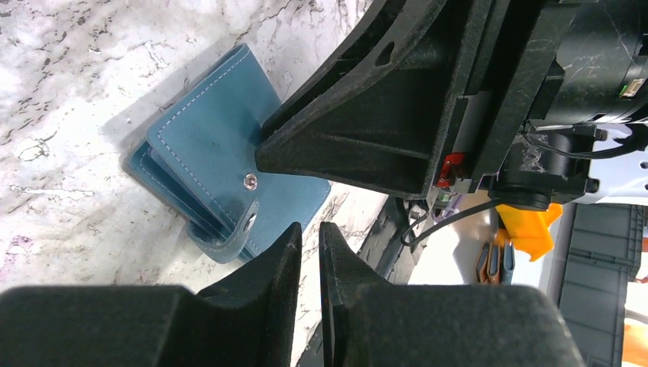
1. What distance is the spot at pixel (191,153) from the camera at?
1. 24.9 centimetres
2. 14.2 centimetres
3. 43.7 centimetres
2
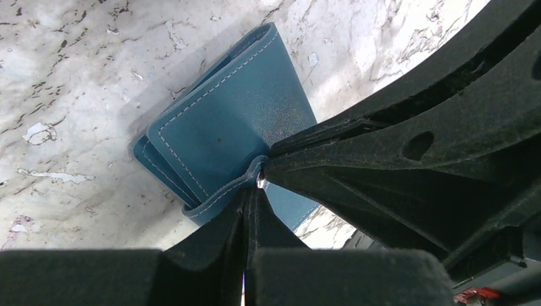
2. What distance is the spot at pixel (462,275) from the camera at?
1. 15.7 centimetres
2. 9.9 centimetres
2
